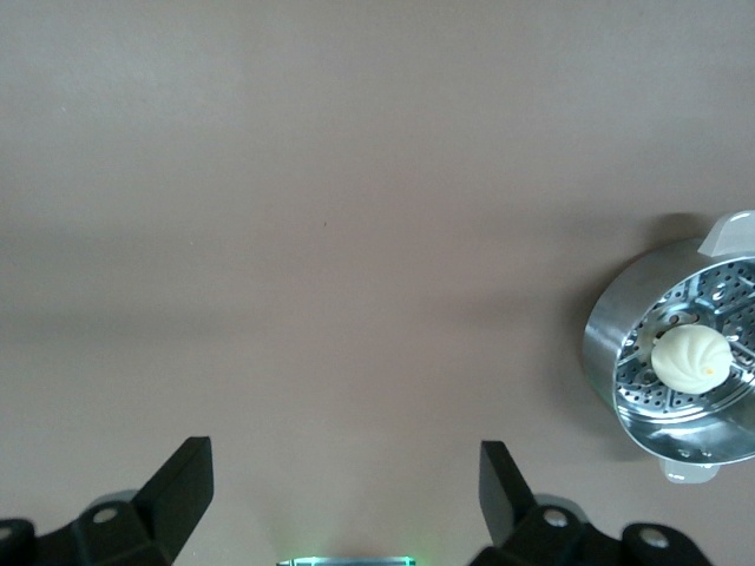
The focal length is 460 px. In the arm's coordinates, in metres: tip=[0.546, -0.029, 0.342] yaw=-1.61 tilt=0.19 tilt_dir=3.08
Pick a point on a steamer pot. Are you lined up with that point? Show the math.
Steamer pot: at (608, 355)
Going straight down, the gripper lands at: (368, 244)
Gap right in the picture ≈ 0.246 m
Gap up in the picture ≈ -0.106 m
Picture right, in the arm's axes = (cos(yaw), sin(yaw)) = (cos(-1.61), sin(-1.61)) = (-0.039, -0.999)
Picture up, in the arm's axes = (-sin(yaw), cos(yaw)) = (0.999, -0.039)
Move = gap right * picture right + gap up * picture up = 0.246 * (-0.039, -0.999) + (-0.106) * (0.999, -0.039) = (-0.115, -0.242) m
Goal = tip + move = (0.546, -0.029) + (-0.115, -0.242) = (0.431, -0.271) m
Distance to move = sqrt((-0.115)^2 + (-0.242)^2) = 0.268 m
Lined up (within 0.02 m)? 0.268 >= 0.02, so no
